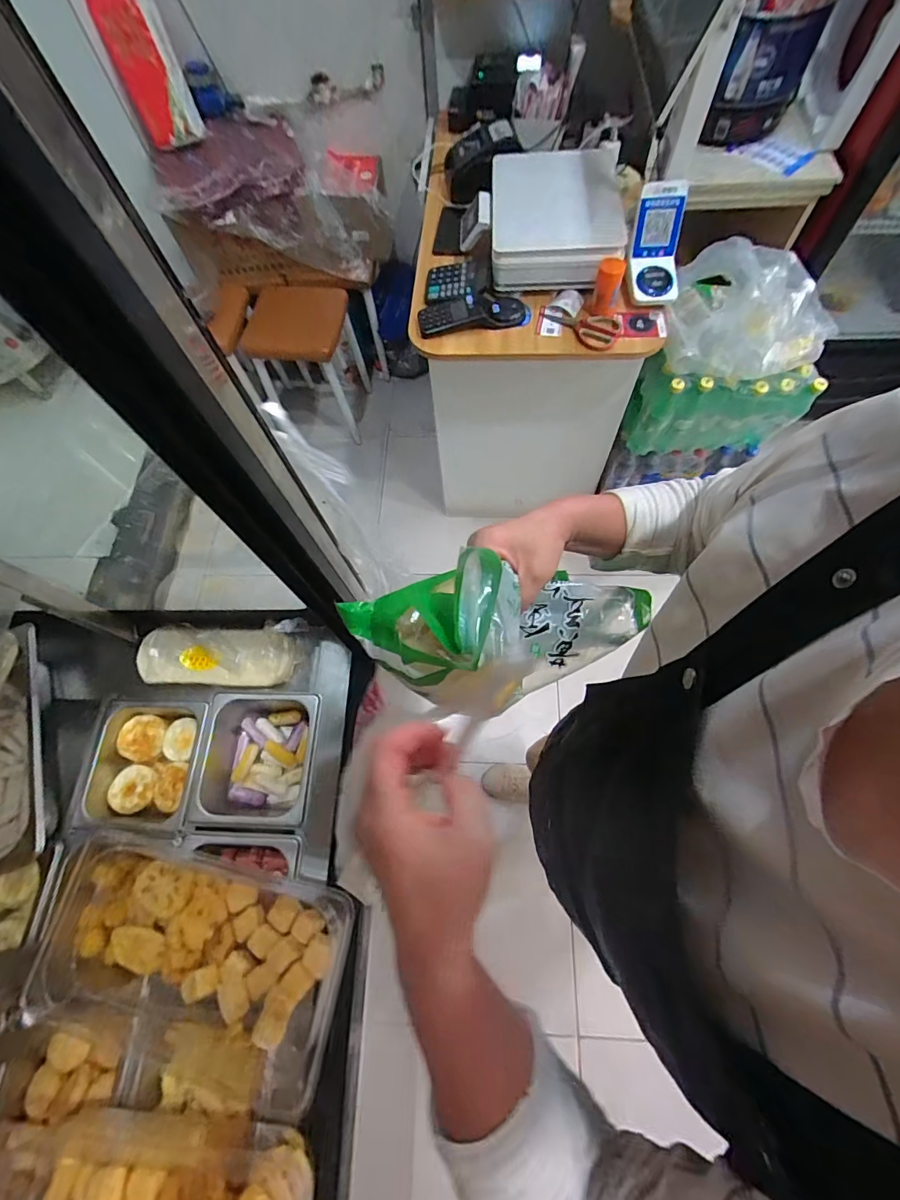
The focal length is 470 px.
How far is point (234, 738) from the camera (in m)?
0.63
